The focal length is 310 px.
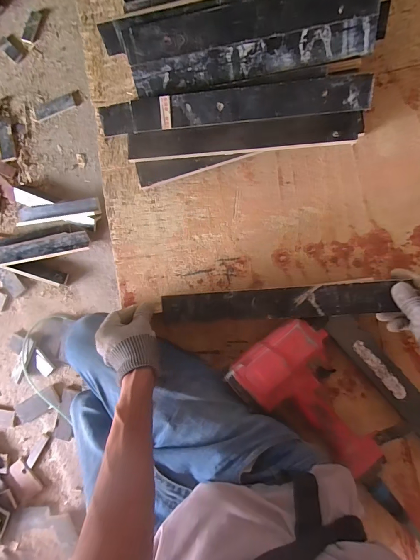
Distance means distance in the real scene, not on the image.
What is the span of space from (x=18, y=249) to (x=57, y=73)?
77.8 centimetres

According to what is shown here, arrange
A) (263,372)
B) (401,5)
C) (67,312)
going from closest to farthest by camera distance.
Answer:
(263,372) → (401,5) → (67,312)

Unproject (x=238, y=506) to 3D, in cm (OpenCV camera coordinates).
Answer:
(3.3, 26.8, 37.0)

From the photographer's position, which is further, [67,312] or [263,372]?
[67,312]

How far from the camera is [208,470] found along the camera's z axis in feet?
1.40

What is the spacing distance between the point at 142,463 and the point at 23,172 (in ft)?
4.67

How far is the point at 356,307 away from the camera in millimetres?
461

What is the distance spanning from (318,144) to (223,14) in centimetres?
23.9

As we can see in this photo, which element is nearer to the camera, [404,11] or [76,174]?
[404,11]

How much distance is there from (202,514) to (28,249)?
4.108ft

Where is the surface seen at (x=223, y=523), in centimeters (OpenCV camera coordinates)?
(1.6, 28.2, 36.3)

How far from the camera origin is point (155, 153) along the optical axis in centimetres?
54.0

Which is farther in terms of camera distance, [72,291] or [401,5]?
[72,291]

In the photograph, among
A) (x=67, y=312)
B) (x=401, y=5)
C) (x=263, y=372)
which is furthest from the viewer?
(x=67, y=312)

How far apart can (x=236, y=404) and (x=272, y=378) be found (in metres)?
0.07

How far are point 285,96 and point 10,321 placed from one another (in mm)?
1408

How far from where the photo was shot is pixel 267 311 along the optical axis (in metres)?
0.48

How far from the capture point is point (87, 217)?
1.28 m

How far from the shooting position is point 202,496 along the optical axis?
1.294 ft

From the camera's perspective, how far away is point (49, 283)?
51.67 inches

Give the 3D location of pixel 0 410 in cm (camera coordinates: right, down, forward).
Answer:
(-92.8, 58.0, 138.7)

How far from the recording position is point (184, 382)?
0.49 metres

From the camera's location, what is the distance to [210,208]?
22.07 inches
